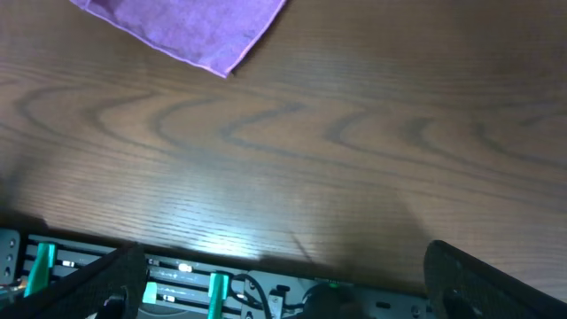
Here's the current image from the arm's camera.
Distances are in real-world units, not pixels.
Give an estimate of the distance between the spot at pixel [284, 245] and the spot at pixel [562, 157]. Round it. Tell me briefly.
Around 34 centimeters, point to point.

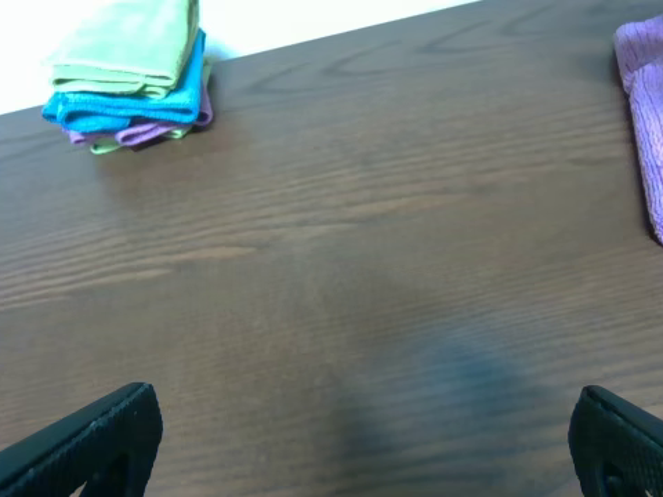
Give an estimate of the distance between the spot at pixel [31, 173] and the spot at pixel [437, 358]. Round it. Tell me briefly.
Around 44 centimeters, point to point.

